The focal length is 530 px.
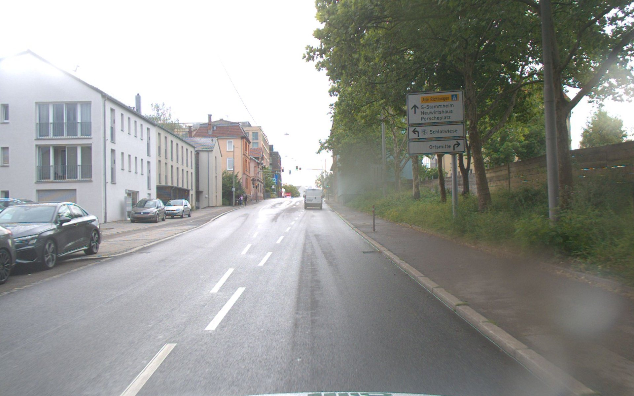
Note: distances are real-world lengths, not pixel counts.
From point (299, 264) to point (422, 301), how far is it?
4.83 meters

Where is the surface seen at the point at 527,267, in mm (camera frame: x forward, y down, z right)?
(10295, 1337, 3961)

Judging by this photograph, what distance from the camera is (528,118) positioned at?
2556 centimetres

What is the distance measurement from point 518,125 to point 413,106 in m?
11.8

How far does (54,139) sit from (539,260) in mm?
33491

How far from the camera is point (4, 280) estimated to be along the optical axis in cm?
970

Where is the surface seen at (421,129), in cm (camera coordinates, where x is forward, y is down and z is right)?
(1902, -222, 353)

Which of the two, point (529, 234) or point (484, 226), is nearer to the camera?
point (529, 234)

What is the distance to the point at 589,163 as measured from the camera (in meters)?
19.2

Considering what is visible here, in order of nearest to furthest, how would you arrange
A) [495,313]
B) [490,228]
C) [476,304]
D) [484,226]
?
[495,313], [476,304], [490,228], [484,226]

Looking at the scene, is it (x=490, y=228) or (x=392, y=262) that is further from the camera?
(x=490, y=228)

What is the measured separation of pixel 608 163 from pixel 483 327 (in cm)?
1457

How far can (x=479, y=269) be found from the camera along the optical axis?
33.6ft

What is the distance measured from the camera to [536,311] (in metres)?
6.62

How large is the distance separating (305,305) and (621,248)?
5121 millimetres

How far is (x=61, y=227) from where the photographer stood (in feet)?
41.0

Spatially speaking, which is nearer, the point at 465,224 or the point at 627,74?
the point at 465,224

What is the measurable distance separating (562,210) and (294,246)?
7.96 m

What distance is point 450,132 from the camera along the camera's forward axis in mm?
18774

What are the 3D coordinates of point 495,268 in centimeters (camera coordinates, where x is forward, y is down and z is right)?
(1029, 135, 335)

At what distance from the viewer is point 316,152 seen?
6354 cm

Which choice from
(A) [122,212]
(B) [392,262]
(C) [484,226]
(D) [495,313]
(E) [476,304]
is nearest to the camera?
(D) [495,313]

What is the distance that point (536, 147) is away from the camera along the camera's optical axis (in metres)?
66.0
